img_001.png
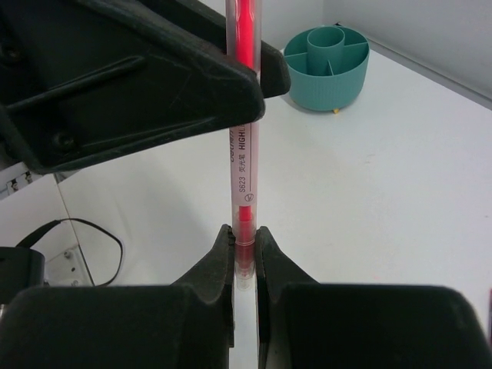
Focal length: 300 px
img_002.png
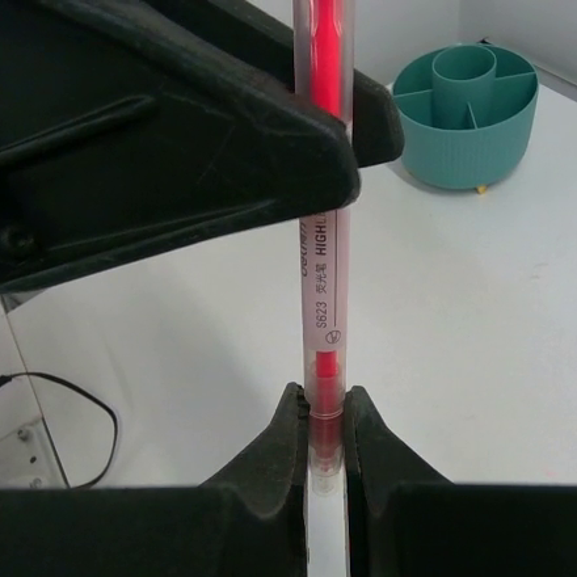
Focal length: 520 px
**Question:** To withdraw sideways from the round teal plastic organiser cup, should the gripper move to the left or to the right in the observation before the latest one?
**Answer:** left

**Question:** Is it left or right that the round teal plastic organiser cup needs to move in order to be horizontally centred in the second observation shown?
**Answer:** left

